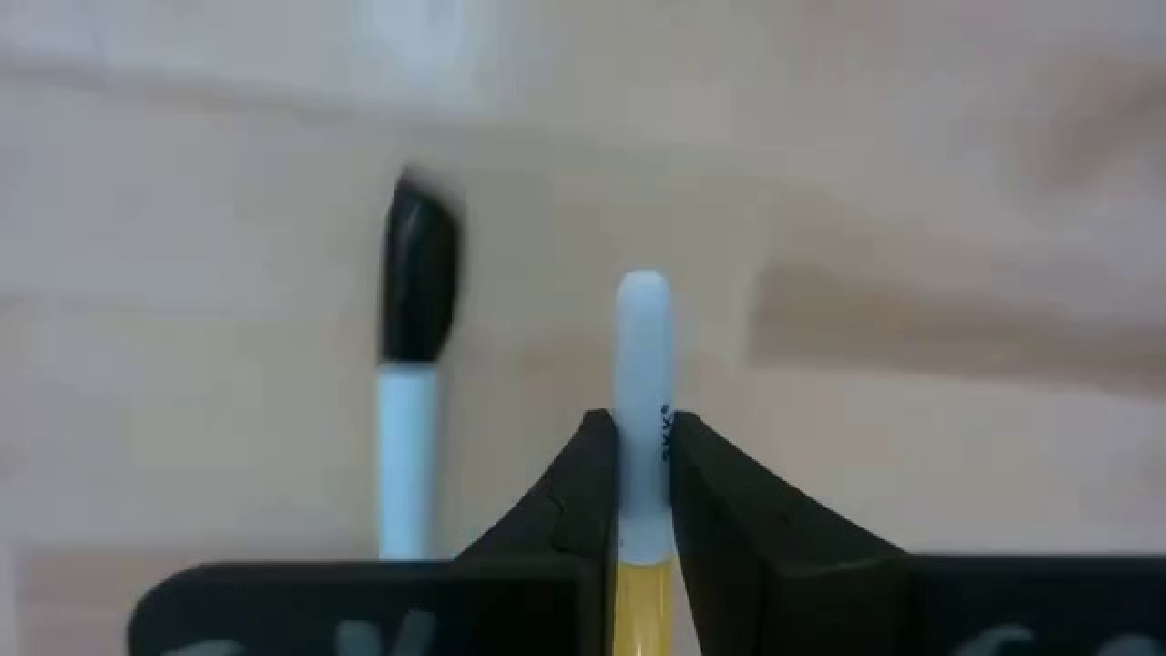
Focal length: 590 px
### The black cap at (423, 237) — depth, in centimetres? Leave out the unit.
11.7

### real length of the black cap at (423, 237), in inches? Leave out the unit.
1.4

